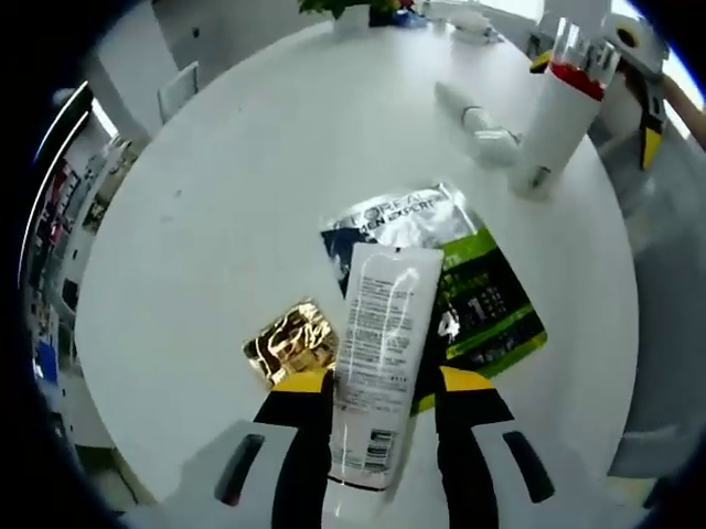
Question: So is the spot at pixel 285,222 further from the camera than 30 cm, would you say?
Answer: no

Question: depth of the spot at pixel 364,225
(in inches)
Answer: 7.0 in

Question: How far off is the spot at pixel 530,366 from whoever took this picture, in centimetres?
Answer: 12.9 cm

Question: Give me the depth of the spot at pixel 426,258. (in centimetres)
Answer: 15.3 cm

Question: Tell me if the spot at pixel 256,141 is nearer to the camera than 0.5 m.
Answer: yes

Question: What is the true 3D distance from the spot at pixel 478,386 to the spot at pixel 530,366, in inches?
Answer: 3.2 in

